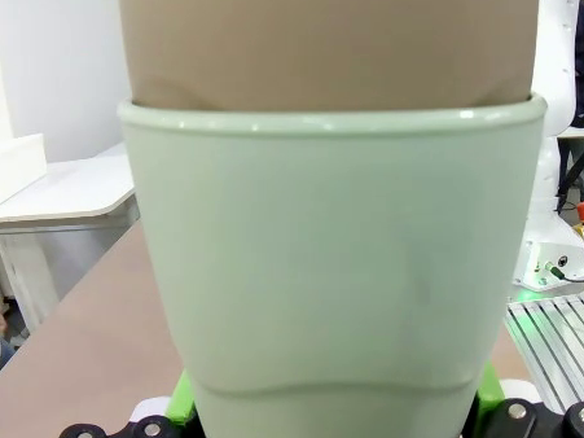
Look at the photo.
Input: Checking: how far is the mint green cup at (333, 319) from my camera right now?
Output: 2.7 inches
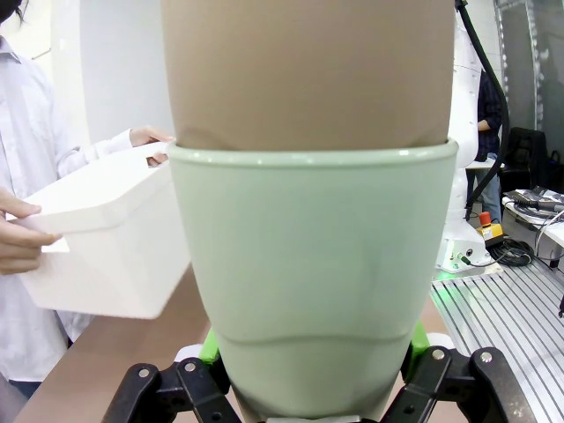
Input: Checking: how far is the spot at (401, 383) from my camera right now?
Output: 13.2 inches
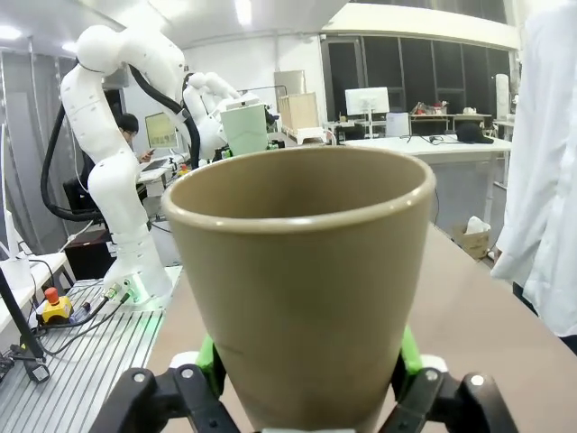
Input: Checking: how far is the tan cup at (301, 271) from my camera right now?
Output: 2.5 inches
